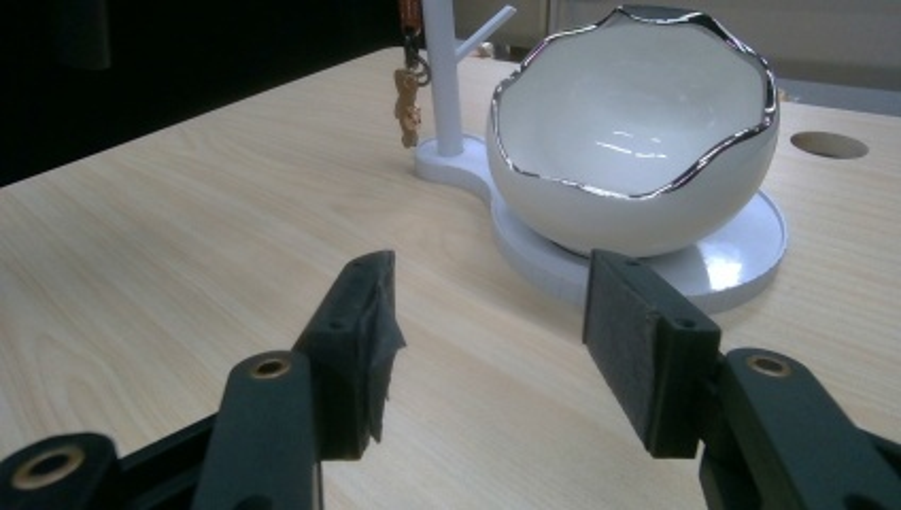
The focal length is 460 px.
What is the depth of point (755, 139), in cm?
18.4
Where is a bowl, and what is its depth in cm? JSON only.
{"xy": [630, 141], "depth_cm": 27.3}
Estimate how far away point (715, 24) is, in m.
0.217
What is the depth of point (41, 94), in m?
0.564
